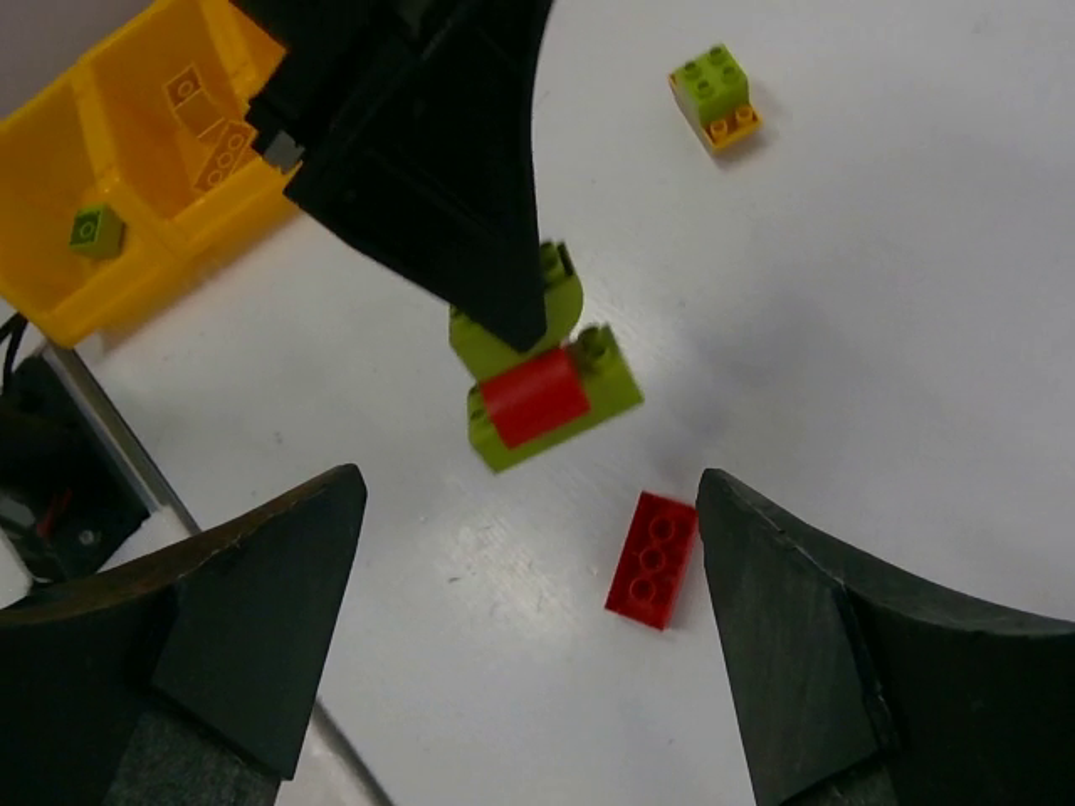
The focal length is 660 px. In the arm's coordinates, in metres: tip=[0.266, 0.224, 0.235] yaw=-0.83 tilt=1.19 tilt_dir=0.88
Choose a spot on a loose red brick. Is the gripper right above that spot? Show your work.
Loose red brick: pixel (652, 558)
Spot straight below the gripper: (673, 548)
Gap right in the image ~ -0.011 m
Gap up in the image ~ -0.005 m
Image right, in the arm's axes = (cos(yaw), sin(yaw)) = (cos(-0.83), sin(-0.83)) = (0.675, -0.738)
Image up, in the arm's axes = (-sin(yaw), cos(yaw)) = (0.738, 0.675)
Move = gap right * image right + gap up * image up = -0.011 * (0.675, -0.738) + (-0.005) * (0.738, 0.675) = (-0.011, 0.005) m
Goal = tip + move = (0.266, 0.224) + (-0.011, 0.005) = (0.255, 0.229) m
Length of the move = sqrt((-0.011)**2 + 0.005**2) = 0.012 m
Lined up (within 0.02 m)? 0.012 < 0.02, so yes
